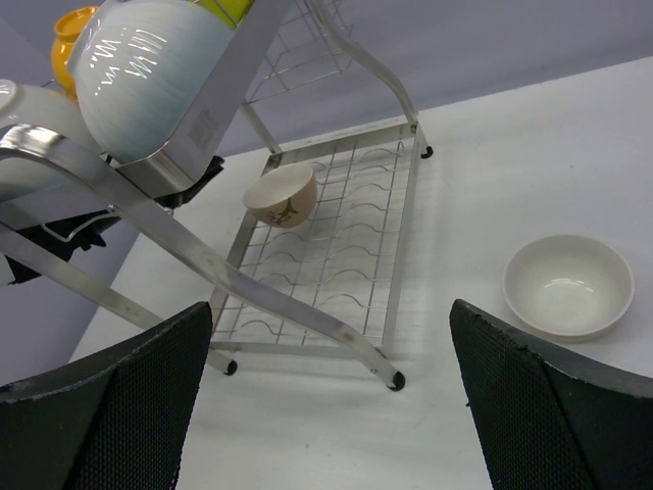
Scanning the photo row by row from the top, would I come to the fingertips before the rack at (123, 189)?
No.
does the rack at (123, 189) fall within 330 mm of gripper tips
Yes.
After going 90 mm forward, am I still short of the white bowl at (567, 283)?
Yes.
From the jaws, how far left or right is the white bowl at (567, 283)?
Right: 262 mm.
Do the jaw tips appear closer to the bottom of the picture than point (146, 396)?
No.
